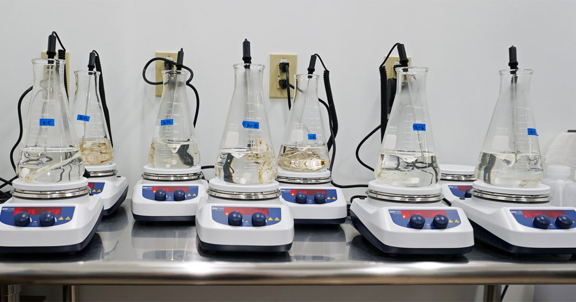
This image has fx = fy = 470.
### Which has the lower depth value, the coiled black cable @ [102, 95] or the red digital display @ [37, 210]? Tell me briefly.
The red digital display is closest.

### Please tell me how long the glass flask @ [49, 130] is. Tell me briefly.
Estimated 221 mm.

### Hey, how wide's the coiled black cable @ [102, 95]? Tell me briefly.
About 11 mm across.

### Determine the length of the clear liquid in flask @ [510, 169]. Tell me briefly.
Somewhere around 126 mm.

